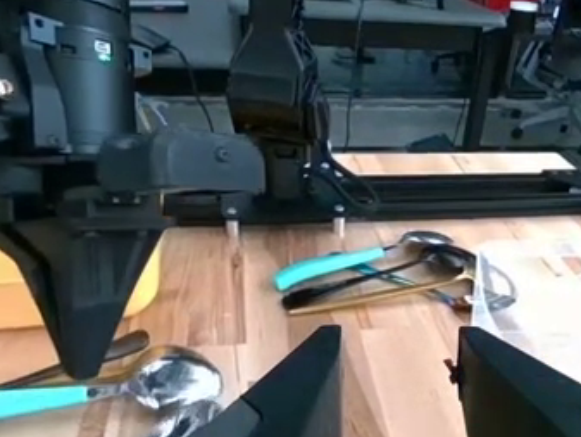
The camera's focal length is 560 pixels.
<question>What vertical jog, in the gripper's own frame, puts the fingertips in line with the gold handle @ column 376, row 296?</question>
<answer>down by 0.149 meters</answer>
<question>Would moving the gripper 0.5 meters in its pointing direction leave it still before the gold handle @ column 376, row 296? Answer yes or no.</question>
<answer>no</answer>
